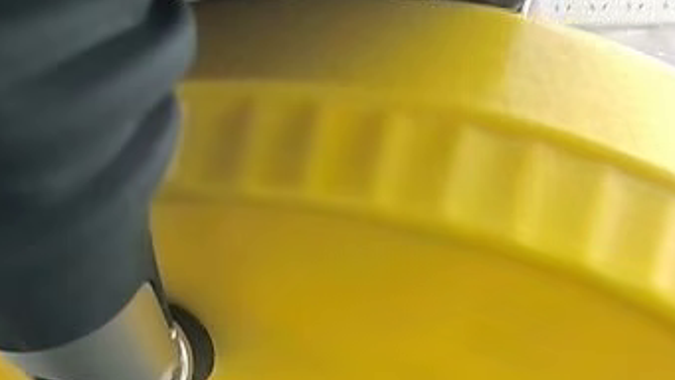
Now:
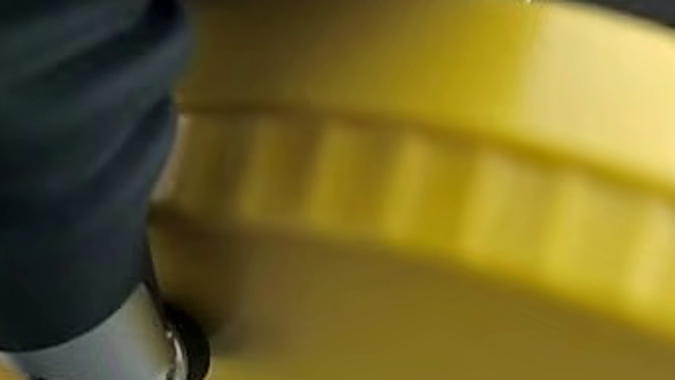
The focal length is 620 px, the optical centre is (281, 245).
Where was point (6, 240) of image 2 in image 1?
on the gripper
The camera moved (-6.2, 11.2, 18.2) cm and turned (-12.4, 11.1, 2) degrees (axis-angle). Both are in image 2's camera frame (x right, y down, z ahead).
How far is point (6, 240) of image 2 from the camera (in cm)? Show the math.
Match in image 1: it moves with the camera, so can't triangulate
Depth ≈ 5.8 cm
